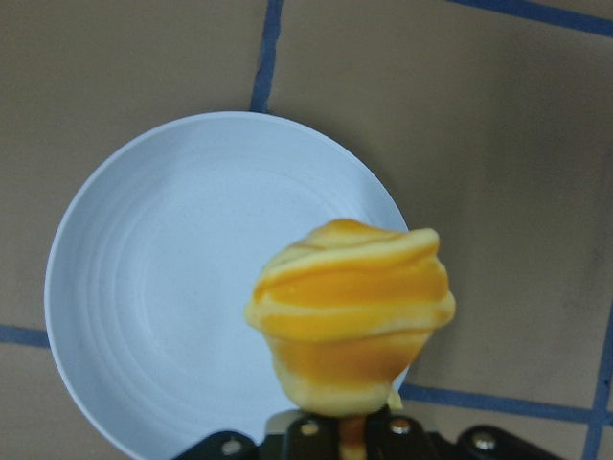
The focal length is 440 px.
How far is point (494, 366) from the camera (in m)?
0.276
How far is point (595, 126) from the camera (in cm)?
27.2
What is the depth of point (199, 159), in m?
0.250
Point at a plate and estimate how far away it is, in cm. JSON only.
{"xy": [167, 237], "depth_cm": 25.5}
